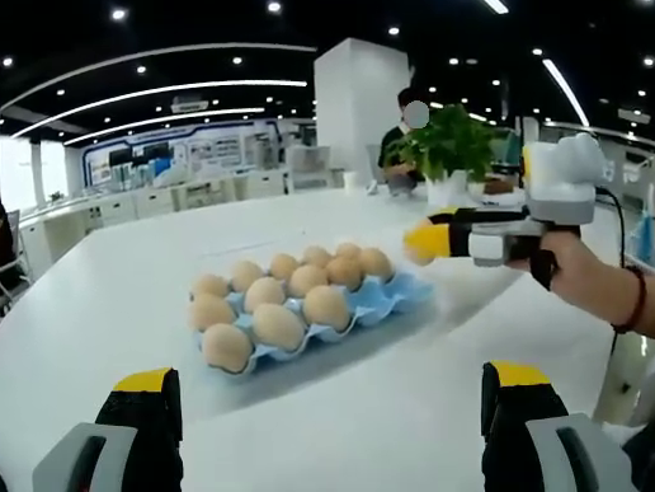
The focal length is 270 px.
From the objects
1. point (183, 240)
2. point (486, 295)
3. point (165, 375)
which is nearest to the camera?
point (165, 375)

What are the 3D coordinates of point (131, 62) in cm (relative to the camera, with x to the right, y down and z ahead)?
(-310.5, -289.2, 264.9)

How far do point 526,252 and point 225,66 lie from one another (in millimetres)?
5348

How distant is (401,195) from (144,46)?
157.09 inches

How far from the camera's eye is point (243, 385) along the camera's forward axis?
0.195m

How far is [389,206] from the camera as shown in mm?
882

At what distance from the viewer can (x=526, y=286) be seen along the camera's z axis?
31.4 centimetres

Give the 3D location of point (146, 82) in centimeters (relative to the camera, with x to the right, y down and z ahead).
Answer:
(-339.0, -306.7, 350.1)

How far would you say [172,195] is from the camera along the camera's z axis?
91.20 inches

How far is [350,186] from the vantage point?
1241 mm

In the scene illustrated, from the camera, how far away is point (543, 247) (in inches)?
6.97

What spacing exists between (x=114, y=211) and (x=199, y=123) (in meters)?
4.109

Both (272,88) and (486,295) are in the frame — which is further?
(272,88)

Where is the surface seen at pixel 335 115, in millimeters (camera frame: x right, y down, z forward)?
(122, -1887, 3579)

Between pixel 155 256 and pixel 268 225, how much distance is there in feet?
1.003

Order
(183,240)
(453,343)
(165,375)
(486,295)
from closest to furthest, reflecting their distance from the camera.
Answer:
(165,375), (453,343), (486,295), (183,240)

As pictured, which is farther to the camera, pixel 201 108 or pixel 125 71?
pixel 201 108

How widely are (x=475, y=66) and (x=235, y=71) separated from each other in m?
4.453

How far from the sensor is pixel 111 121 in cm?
418.7

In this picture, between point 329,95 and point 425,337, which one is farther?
point 329,95

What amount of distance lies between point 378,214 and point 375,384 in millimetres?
626

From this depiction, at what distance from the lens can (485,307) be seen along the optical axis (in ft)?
0.925

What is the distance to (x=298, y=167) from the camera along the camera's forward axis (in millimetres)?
3007
